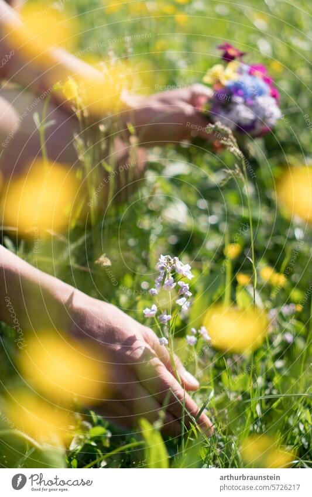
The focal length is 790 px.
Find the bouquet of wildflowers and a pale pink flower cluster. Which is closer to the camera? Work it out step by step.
Bouquet of wildflowers: at (242, 95), depth: about 90.5 cm
Pale pink flower cluster: at (168, 284), depth: about 68.2 cm
Comparison: 68.2 < 90.5
Closer to the camera: pale pink flower cluster
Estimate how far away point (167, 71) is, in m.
1.12
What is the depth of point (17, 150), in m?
0.90
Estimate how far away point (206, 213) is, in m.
1.00
